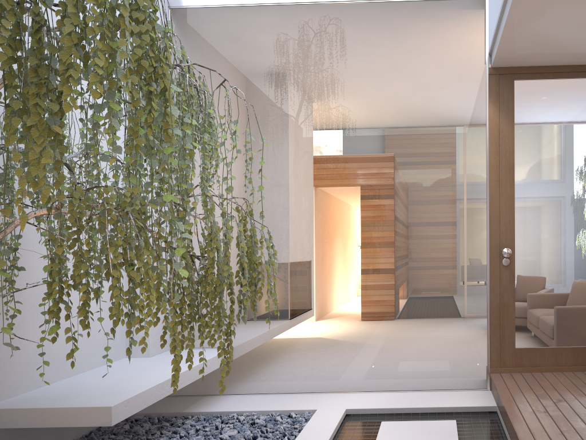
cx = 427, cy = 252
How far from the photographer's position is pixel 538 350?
3.88 m

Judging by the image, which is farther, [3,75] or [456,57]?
[456,57]

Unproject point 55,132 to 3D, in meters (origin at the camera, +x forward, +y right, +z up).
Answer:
(1.21, -0.94, 0.30)

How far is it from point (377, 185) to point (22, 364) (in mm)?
2502

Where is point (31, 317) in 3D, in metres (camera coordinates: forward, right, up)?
(2.79, -2.30, -0.37)

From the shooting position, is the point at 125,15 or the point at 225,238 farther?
the point at 225,238

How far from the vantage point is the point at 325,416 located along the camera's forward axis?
3370 mm

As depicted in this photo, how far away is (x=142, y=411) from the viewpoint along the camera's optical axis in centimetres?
357

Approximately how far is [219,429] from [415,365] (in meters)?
1.48

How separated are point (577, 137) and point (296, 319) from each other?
269cm

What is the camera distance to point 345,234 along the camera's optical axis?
3903mm

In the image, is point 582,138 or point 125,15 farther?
point 582,138

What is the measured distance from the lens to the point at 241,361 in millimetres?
3920

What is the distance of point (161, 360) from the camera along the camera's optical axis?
352 cm

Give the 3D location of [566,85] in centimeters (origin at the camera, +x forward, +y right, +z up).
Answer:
(387, 108, 135)

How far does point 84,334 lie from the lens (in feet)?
10.6

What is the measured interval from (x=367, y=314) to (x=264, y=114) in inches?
72.3

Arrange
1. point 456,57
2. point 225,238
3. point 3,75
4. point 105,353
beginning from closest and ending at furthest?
point 3,75 → point 225,238 → point 105,353 → point 456,57

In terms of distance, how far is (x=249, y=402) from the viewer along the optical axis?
373 cm

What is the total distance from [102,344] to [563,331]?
343cm

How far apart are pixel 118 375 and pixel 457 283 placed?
7.95 feet

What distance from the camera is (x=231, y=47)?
12.8ft

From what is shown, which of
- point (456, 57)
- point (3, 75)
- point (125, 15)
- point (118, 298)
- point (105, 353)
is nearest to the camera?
point (125, 15)
